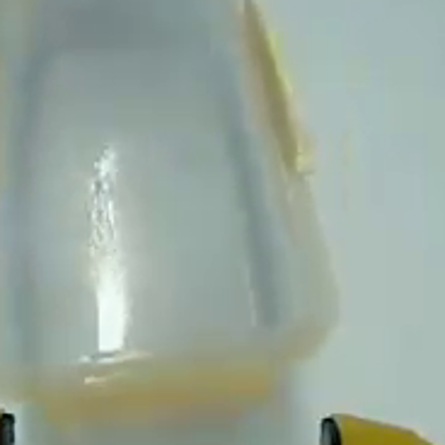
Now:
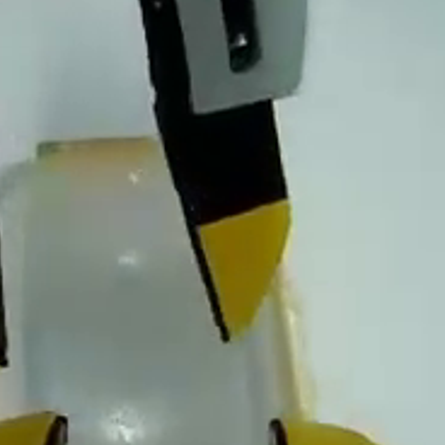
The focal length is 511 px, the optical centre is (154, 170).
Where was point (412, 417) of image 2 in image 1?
[393, 222]
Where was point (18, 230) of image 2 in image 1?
[13, 57]
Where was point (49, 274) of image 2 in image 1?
[41, 89]
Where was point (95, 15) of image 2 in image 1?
out of view
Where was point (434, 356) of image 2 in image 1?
[409, 169]
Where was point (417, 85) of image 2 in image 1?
out of view
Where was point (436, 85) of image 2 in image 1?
out of view
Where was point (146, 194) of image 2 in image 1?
[131, 26]
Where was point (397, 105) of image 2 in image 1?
out of view
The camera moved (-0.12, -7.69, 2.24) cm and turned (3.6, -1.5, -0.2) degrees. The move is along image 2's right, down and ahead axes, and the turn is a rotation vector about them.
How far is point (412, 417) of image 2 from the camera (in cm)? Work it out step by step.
Same point in image 1: (393, 222)
Lens distortion: too large to triangulate
Depth: about 19.7 cm
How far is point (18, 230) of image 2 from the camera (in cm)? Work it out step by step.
Same point in image 1: (13, 57)
Lens distortion: too large to triangulate
Depth: about 25.5 cm
